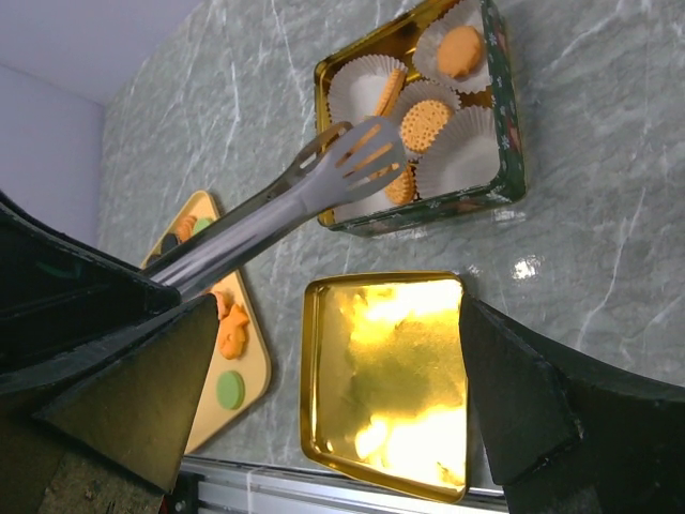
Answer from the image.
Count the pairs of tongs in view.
One pair
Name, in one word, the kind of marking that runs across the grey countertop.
Veins
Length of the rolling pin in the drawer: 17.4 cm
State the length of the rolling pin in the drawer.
17.4 cm
in the picture how much farther away the square tin at (439, 206) is than the point at (181, 362)
Around 19.8 centimeters deeper.
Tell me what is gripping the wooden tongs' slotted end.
The slotted tongs are metal, not wooden, and nothing is gripping their slotted end.
